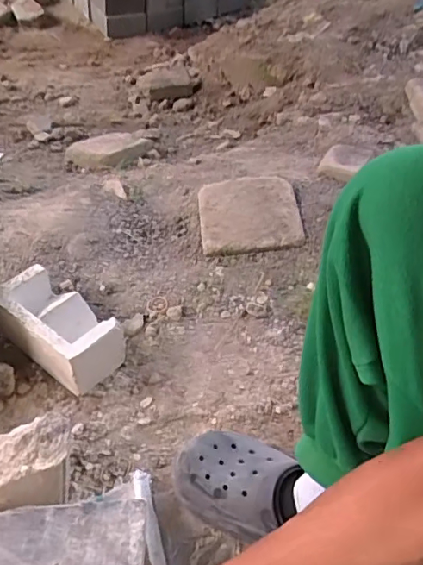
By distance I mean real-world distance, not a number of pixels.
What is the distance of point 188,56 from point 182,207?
1204mm

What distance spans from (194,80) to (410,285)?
167.6 cm

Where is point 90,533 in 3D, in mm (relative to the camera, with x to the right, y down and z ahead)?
(-136, 285, 588)

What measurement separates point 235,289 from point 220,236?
10.8 cm

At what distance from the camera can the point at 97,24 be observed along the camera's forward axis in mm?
2157

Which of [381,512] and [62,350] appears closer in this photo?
[381,512]

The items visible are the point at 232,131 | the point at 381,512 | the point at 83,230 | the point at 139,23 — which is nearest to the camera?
the point at 381,512

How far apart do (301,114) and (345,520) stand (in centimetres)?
126.4

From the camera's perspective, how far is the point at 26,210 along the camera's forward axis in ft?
3.607

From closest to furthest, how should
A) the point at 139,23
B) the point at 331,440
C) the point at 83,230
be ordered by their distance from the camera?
the point at 331,440
the point at 83,230
the point at 139,23

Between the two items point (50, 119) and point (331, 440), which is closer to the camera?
point (331, 440)

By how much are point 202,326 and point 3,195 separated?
27.39 inches

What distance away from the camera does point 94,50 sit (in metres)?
2.071

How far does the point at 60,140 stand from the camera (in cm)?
164.3

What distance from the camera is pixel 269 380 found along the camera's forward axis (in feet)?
2.641

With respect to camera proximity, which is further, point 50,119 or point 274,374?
point 50,119

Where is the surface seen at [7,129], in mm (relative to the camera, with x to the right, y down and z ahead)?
(-672, -504, 1696)

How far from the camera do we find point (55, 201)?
1.148 metres

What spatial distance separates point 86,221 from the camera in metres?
1.051

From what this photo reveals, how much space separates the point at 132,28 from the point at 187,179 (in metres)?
1.301

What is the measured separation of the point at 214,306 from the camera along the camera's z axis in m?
0.903

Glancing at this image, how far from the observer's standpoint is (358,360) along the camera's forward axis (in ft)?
1.275

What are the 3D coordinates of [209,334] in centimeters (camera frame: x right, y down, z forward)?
(-0.2, 8.8, 86.8)
